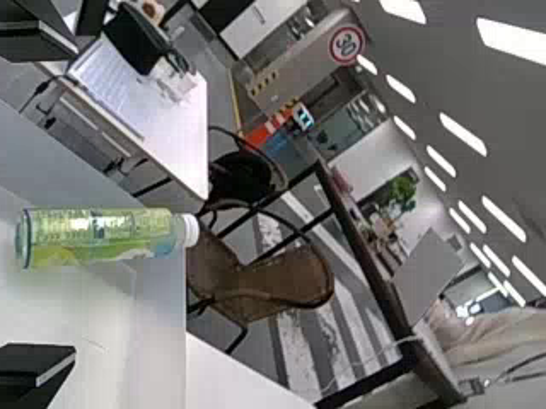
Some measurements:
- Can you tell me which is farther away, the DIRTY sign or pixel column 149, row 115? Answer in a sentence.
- I don't see a DIRTY sign.
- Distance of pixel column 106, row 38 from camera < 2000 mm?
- yes
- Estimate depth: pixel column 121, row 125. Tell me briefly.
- Close to 936 mm.
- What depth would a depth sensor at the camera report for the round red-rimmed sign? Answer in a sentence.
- Its depth is about 4468 mm.
